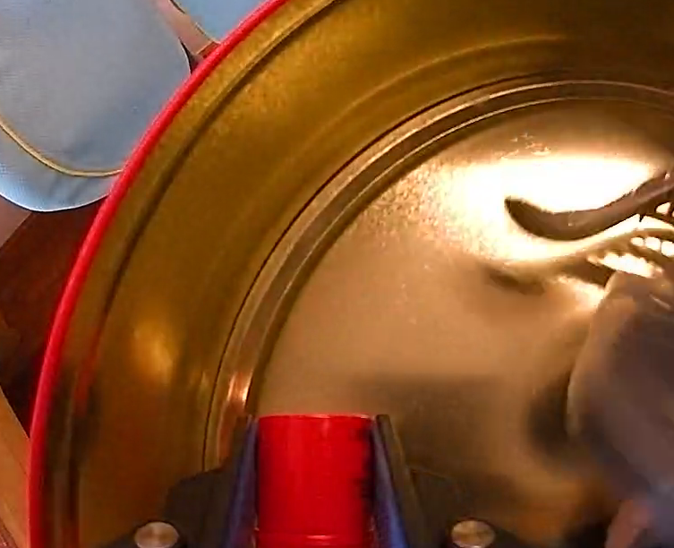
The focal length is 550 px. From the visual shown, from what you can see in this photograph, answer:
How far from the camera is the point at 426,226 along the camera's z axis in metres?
0.16

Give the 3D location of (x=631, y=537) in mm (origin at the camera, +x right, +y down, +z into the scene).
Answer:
(62, 54, 93)

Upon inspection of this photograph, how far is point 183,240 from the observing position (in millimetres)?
110

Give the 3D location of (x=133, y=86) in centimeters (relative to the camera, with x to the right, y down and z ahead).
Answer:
(-17.3, -16.3, 43.1)

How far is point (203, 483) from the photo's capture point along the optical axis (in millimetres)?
93

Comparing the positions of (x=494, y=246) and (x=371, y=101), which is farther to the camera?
(x=494, y=246)

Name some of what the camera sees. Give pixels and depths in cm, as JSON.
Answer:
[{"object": "red tube", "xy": [314, 536], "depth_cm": 9.8}]

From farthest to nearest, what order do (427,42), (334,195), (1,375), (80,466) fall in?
1. (1,375)
2. (334,195)
3. (427,42)
4. (80,466)

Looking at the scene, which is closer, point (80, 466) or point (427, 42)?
point (80, 466)

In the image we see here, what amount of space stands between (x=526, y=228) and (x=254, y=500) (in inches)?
4.35

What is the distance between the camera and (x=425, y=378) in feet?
0.50

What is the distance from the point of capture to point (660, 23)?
0.434 ft

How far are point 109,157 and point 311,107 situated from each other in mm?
376

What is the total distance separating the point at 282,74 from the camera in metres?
0.11

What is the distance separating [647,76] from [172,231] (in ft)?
0.51

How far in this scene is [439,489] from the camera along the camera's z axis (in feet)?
0.30

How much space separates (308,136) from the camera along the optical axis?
0.423 feet

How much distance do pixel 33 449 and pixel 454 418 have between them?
112 mm
